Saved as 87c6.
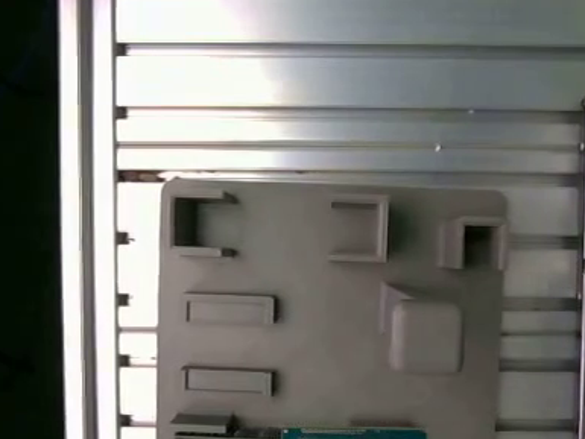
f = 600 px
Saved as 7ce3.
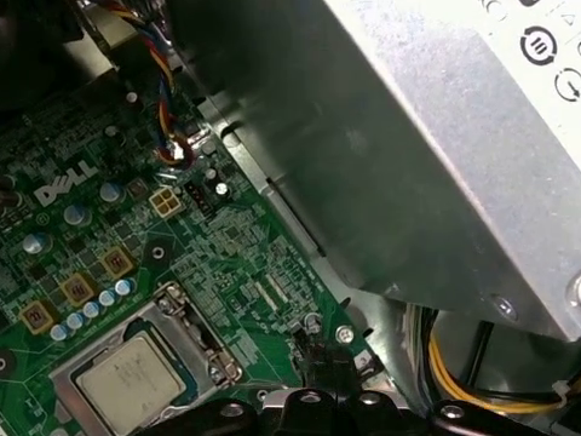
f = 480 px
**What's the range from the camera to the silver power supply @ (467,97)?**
74 mm

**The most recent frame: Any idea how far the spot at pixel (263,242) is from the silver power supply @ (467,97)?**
145 mm

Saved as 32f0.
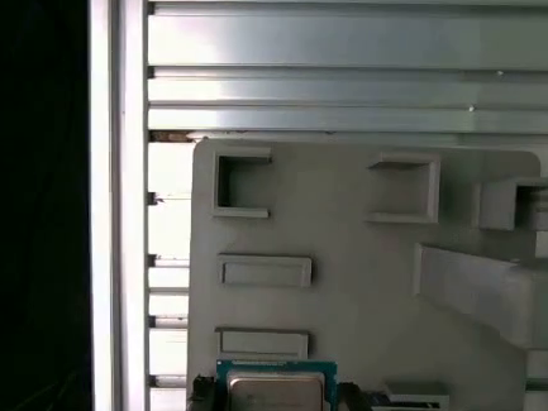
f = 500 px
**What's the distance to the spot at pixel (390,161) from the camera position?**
280 mm

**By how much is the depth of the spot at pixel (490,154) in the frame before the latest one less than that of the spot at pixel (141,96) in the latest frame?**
246 mm

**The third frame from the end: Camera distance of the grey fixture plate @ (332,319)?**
376 mm

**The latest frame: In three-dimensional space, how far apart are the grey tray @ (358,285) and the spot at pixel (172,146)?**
147 mm

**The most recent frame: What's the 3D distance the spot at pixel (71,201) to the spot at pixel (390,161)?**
1013 mm

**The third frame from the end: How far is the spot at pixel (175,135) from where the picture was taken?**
398 mm

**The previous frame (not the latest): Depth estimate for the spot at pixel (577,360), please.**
231 mm

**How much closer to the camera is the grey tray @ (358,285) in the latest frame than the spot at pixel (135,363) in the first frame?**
78 mm

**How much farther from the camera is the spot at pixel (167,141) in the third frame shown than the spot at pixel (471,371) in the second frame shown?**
102 mm

